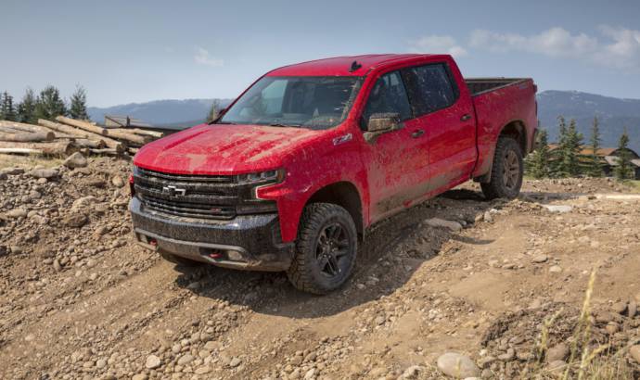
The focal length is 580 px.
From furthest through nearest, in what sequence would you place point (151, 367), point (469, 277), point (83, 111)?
point (83, 111) > point (469, 277) > point (151, 367)

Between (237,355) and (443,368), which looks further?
(237,355)

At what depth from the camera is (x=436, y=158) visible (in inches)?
253

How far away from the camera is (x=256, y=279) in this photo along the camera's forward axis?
5848 mm

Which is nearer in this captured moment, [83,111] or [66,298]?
[66,298]

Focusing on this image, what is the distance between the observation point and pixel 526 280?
5.16m

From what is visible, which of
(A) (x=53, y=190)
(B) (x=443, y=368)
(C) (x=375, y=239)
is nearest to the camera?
(B) (x=443, y=368)

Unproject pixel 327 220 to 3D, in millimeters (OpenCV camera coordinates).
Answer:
(69, 264, 5074)

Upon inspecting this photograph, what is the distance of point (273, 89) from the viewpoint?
6379 millimetres

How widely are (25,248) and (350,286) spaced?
3.94 meters

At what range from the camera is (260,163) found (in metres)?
4.66

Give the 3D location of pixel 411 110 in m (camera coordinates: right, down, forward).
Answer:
(0.97, -0.84, 6.15)

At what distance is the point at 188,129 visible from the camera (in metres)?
6.32

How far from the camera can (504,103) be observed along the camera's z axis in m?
7.69

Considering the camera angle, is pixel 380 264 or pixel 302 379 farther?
pixel 380 264

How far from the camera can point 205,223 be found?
482 centimetres

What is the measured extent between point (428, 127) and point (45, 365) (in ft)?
14.1

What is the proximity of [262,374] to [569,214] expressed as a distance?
481 centimetres

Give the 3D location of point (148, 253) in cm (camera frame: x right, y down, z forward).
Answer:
(-196, 73, 666)

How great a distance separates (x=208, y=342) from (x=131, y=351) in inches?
24.9

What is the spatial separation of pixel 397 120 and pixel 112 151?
618cm

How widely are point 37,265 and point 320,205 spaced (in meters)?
3.57

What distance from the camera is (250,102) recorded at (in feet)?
20.8
